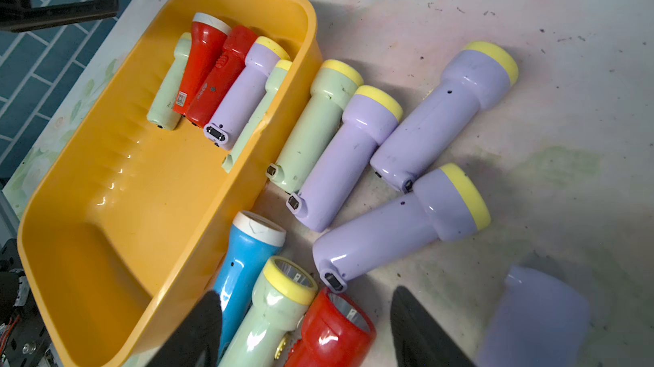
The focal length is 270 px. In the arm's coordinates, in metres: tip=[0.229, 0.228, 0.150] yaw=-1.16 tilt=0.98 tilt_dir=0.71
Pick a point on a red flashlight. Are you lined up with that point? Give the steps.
Red flashlight: at (331, 351)
Where the gripper would land if lowered vertically: (370, 293)
Gap right in the image ~ -0.021 m
Gap up in the image ~ -0.031 m
Image right, in the arm's axes = (cos(yaw), sin(yaw)) = (cos(-1.16), sin(-1.16)) = (0.399, -0.917)
Image up, in the arm's axes = (-sin(yaw), cos(yaw)) = (0.917, 0.399)
Move = gap right * image right + gap up * image up = -0.021 * (0.399, -0.917) + (-0.031) * (0.917, 0.399) = (-0.037, 0.007) m
Target = tip + move = (0.229, 0.228) + (-0.037, 0.007) = (0.192, 0.235) m
Length of the move = sqrt((-0.037)**2 + 0.007**2) = 0.038 m
Lined up (within 0.02 m)? 0.038 >= 0.02, so no
